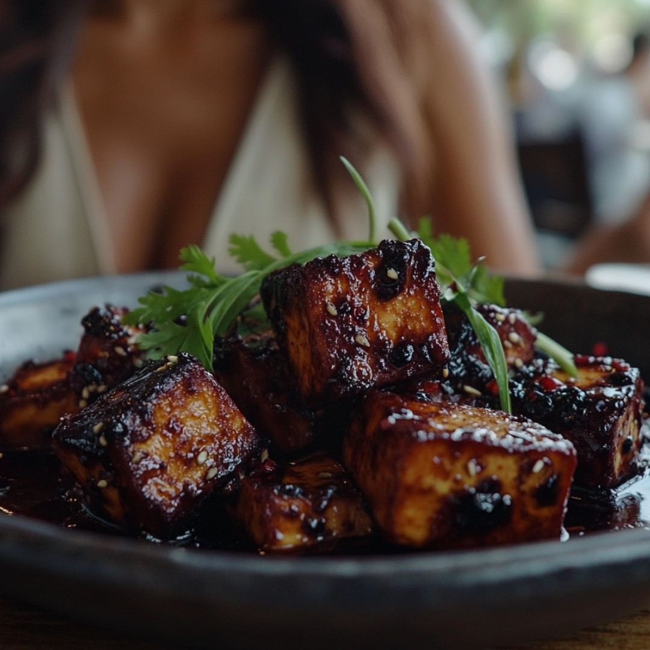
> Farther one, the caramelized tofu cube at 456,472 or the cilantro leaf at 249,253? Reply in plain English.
The cilantro leaf, I'd say.
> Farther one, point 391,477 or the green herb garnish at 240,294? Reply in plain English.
The green herb garnish at 240,294, I'd say.
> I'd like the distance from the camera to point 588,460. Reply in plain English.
Roughly 184 millimeters.
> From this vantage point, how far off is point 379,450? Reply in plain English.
The camera is 166 millimeters from point 379,450.
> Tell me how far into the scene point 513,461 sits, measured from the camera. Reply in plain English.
163 millimeters from the camera.
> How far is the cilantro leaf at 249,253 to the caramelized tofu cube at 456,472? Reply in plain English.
It's about 72 millimeters.
